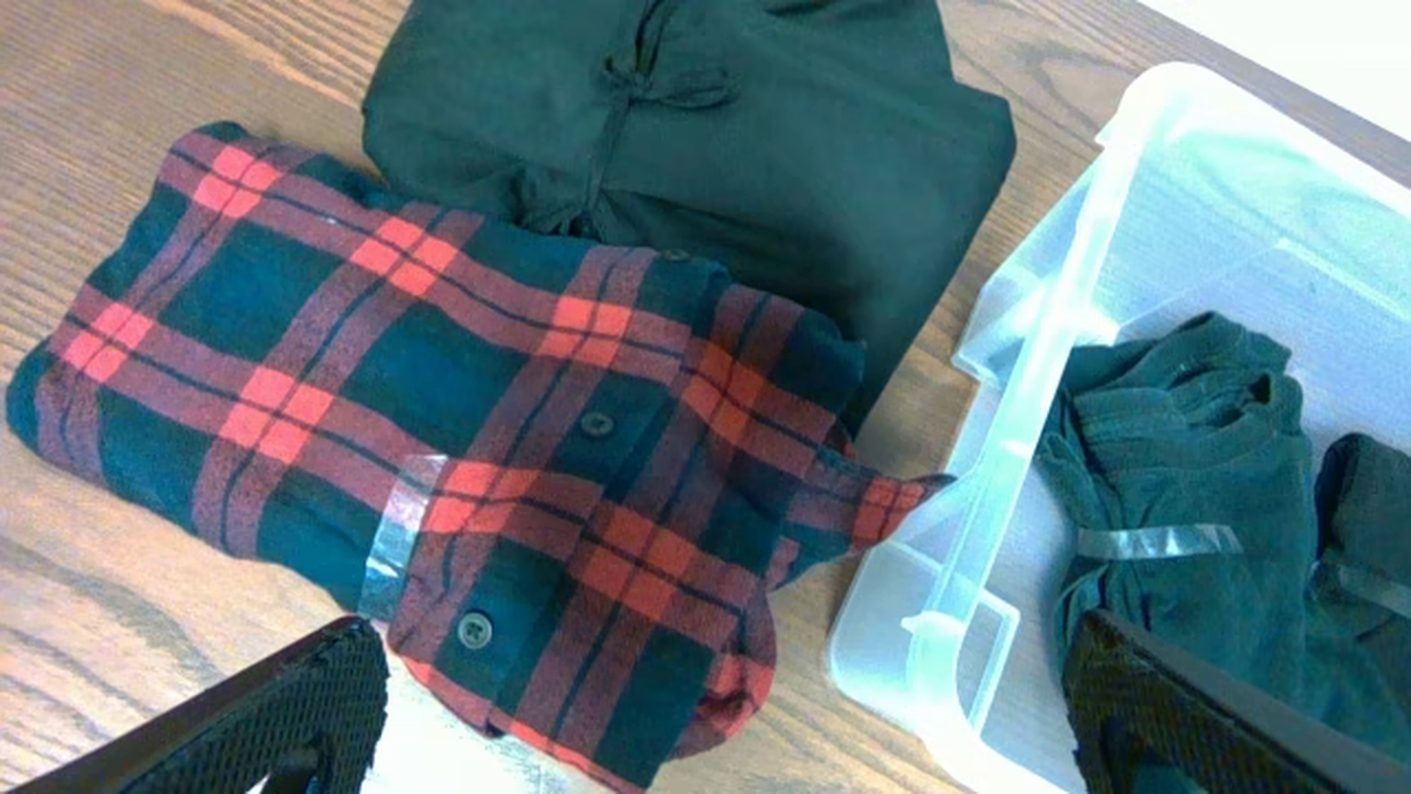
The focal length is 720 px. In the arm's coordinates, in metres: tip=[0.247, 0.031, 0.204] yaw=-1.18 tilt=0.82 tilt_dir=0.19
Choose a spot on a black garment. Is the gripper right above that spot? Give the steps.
Black garment: at (757, 133)
Spot straight below the gripper: (613, 652)
Error right in the picture ≈ 0.056 m
Error up in the picture ≈ 0.222 m
Picture right, in the arm's axes = (cos(yaw), sin(yaw)) = (cos(-1.18), sin(-1.18)) = (0.381, -0.925)
Picture up, in the arm's axes = (-sin(yaw), cos(yaw)) = (0.925, 0.381)
Move = error right · picture right + error up · picture up = 0.056 · (0.381, -0.925) + 0.222 · (0.925, 0.381) = (0.227, 0.033) m
Goal = tip + move = (0.247, 0.031) + (0.227, 0.033) = (0.474, 0.064) m
Distance to move = √(0.227² + 0.033²) = 0.229 m
Lined up (within 0.02 m)? 0.229 ≥ 0.02, so no
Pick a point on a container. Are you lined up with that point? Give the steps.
Container: at (1226, 219)
Spot straight below the gripper: (613, 652)
Error right in the picture ≈ 0.256 m
Error up in the picture ≈ 0.179 m
Picture right, in the arm's axes = (cos(yaw), sin(yaw)) = (cos(-1.18), sin(-1.18)) = (0.381, -0.925)
Picture up, in the arm's axes = (-sin(yaw), cos(yaw)) = (0.925, 0.381)
Move = error right · picture right + error up · picture up = 0.256 · (0.381, -0.925) + 0.179 · (0.925, 0.381) = (0.263, -0.169) m
Goal = tip + move = (0.247, 0.031) + (0.263, -0.169) = (0.510, -0.138) m
Distance to move = √(0.263² + (-0.169)²) = 0.313 m
Lined up (within 0.02 m)? 0.313 ≥ 0.02, so no
